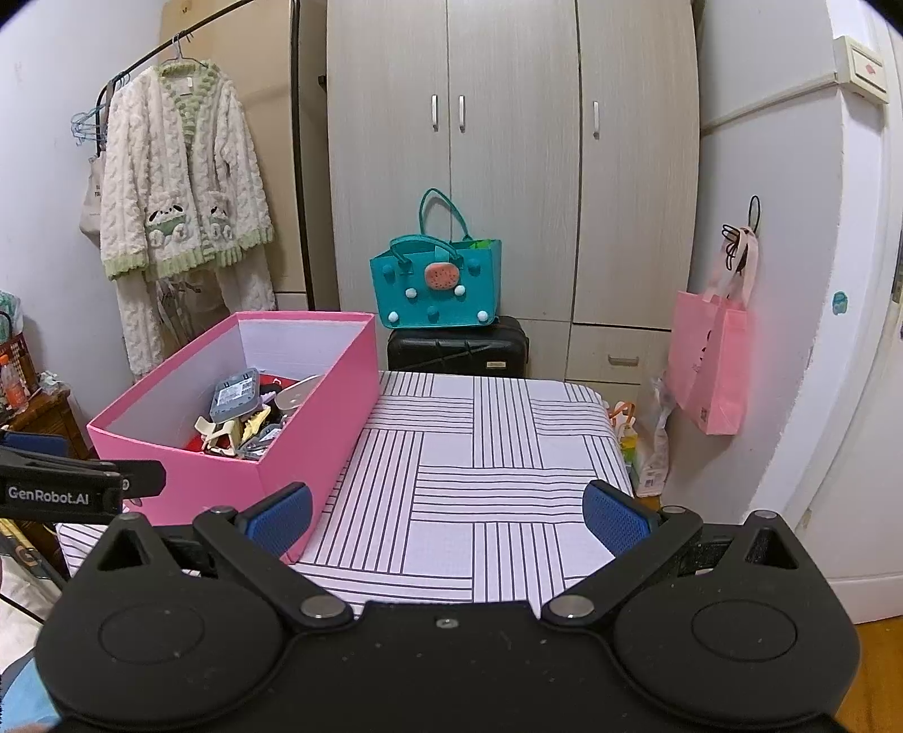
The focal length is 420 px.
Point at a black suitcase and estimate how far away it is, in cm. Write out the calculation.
Pixel: (496, 349)
Edges: (388, 341), (528, 347)
Size in the image = sqrt((528 - 388)^2 + (347 - 341)^2) = 140 px
Real size ≈ 35.5 cm
Depth = focal length * real size / size in the image = 420 * 35.5 / 140 = 106.5 cm
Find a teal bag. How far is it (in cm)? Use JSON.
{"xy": [428, 281], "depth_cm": 98.2}
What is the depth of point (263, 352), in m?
0.538
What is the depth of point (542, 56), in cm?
84.3
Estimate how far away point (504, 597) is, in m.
0.284
